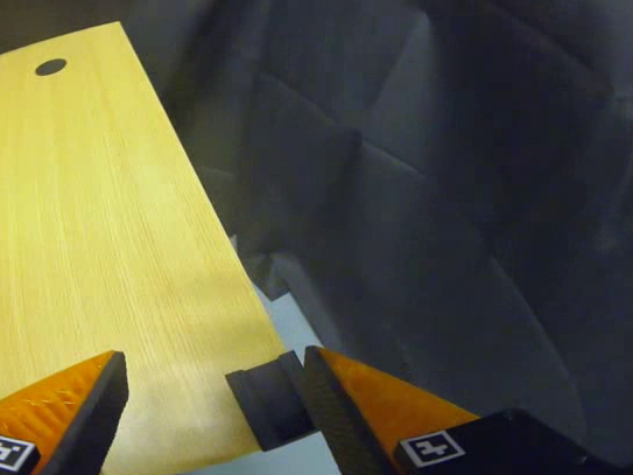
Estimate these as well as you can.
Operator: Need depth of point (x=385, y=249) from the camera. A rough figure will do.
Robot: I'd say 801 mm.
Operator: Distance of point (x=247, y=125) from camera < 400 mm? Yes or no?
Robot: no
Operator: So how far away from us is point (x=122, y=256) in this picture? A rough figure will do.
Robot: That's 300 mm.
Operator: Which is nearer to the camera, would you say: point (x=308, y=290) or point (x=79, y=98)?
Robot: It's point (x=79, y=98).
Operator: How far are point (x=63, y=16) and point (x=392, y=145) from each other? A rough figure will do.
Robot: Close to 670 mm.
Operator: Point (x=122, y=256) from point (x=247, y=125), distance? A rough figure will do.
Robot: Roughly 719 mm.
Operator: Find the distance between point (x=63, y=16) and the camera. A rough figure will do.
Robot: 449 mm from the camera.
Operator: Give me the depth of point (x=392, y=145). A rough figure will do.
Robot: Estimated at 658 mm.
